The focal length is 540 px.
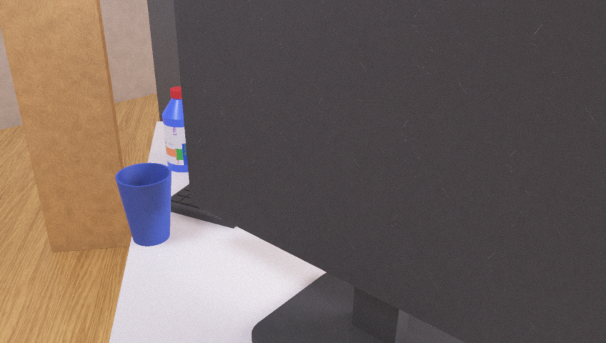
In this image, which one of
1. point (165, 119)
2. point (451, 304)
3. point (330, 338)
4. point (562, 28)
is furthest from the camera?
point (165, 119)

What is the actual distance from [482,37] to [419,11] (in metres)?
0.05

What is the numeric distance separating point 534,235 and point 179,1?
1.424 feet

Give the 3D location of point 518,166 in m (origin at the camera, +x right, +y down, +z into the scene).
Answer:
(0.161, -0.004, 0.401)

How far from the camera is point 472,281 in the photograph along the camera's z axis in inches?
18.18

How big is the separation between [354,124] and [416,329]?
25.3 cm

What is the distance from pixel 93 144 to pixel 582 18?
2054 millimetres

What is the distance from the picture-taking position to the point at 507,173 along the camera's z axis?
1.340 feet

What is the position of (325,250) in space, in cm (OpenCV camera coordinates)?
(2.4, 8.4, 57.0)

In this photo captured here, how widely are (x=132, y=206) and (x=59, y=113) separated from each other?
1.54 metres

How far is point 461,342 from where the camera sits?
0.57m

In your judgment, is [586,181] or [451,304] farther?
[451,304]

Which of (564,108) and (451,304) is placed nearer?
(564,108)

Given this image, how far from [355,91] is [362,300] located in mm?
231

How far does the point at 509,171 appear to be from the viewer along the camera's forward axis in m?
0.41

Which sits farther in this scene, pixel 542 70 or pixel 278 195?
pixel 278 195

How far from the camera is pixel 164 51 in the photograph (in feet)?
4.22

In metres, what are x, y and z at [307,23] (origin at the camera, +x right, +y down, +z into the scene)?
(0.004, -0.135, 0.486)

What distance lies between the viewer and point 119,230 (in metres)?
2.31

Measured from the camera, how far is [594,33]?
34.0 cm

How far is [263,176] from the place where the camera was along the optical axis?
0.60 metres

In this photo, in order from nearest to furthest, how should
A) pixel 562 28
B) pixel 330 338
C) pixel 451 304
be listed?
1. pixel 562 28
2. pixel 451 304
3. pixel 330 338

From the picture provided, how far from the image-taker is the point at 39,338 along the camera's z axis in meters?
1.85
